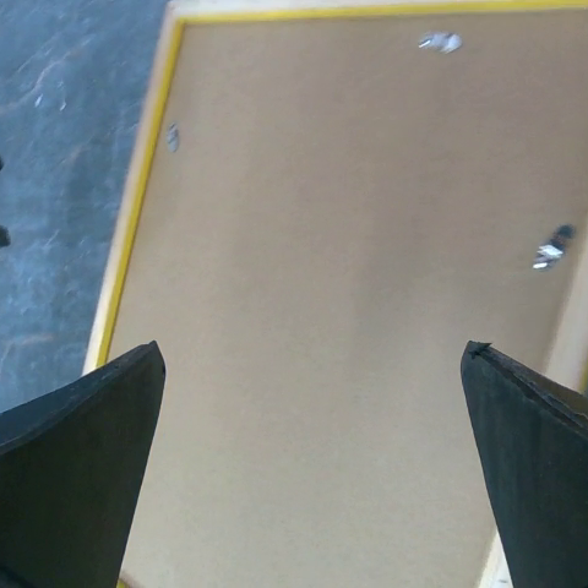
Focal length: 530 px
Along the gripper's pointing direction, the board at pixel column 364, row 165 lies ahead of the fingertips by 0.171 metres.
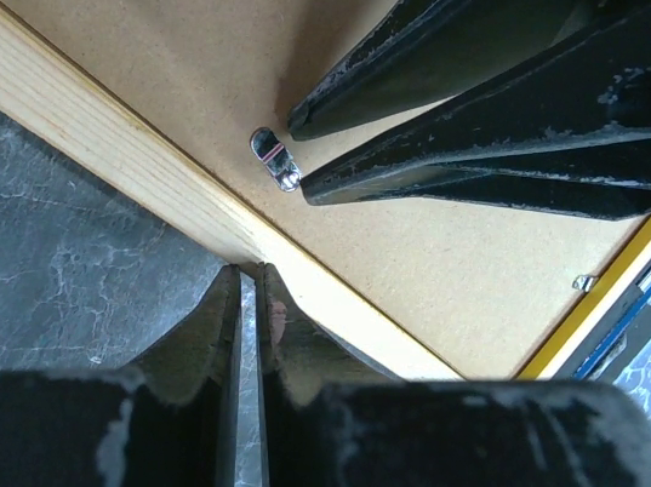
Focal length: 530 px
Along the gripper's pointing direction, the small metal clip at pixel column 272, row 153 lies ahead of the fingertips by 0.023 metres.
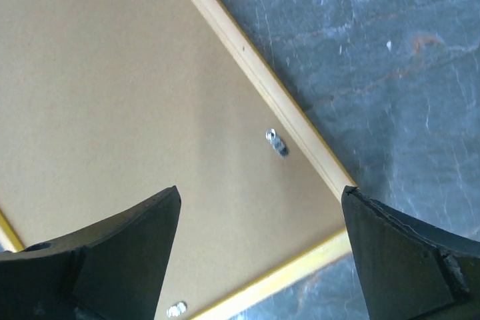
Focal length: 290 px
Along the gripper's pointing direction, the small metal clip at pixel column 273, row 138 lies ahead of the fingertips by 0.079 metres.
